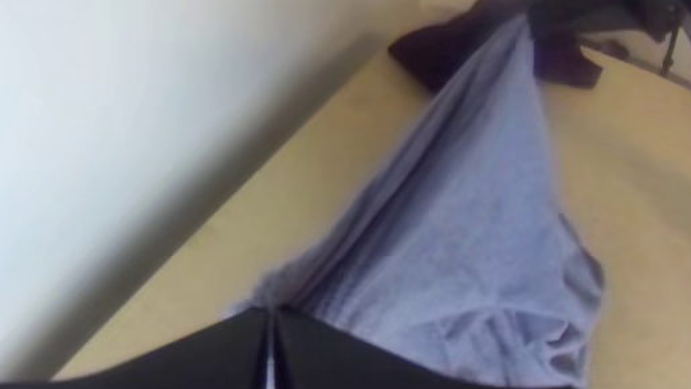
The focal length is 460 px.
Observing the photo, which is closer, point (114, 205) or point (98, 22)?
point (98, 22)

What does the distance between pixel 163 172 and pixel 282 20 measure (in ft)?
1.139

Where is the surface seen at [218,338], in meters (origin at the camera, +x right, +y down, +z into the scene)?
(-0.022, 0.025, 0.075)

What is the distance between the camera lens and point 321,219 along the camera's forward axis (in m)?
0.543

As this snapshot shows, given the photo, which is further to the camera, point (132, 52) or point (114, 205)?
point (114, 205)

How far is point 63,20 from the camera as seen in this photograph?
0.477 m

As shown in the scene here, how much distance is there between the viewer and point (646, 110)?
0.578m

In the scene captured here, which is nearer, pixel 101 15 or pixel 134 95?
pixel 101 15

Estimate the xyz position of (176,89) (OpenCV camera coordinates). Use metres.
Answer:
(-0.260, -0.166, 0.674)

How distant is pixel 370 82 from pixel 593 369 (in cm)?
49.2

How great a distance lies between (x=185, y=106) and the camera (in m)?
0.702

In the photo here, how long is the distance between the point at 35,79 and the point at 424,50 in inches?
21.50

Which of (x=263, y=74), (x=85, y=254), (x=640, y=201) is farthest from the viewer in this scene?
(x=263, y=74)

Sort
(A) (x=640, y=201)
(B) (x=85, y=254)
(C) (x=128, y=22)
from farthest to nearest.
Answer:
(B) (x=85, y=254) > (C) (x=128, y=22) > (A) (x=640, y=201)

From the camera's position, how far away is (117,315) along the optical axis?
0.491 meters

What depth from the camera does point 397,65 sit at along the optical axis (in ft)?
2.298

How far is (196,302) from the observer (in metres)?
0.493

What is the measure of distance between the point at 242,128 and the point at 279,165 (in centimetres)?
25.7

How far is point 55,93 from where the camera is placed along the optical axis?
510mm

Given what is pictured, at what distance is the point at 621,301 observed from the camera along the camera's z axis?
42.5 cm

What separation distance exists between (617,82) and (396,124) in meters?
0.370

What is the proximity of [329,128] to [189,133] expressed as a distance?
25.4 centimetres

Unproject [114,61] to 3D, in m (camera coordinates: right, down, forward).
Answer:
(-0.313, -0.188, 0.564)
